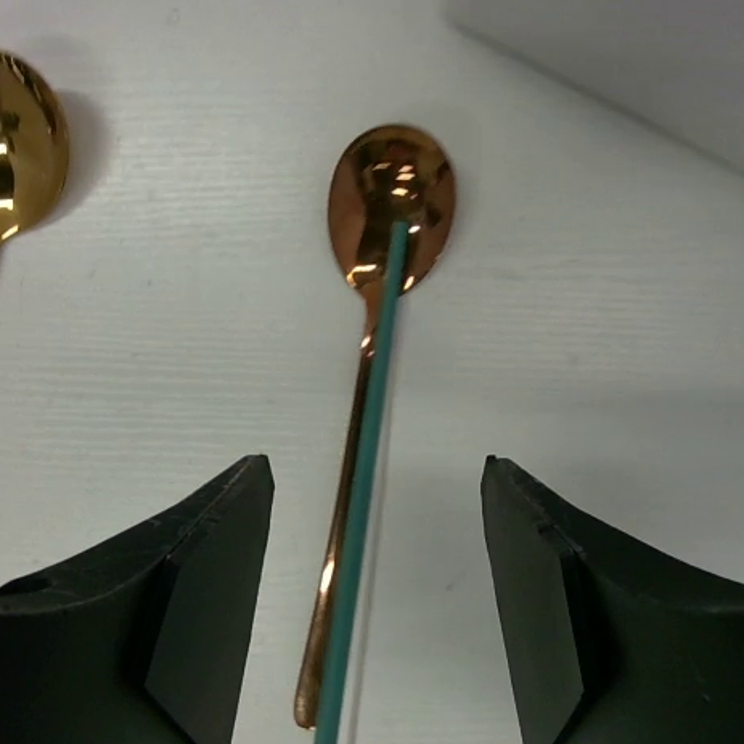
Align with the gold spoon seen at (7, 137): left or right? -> left
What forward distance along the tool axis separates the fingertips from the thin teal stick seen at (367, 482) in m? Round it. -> 0.03
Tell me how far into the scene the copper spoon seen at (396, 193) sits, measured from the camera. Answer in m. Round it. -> 0.19
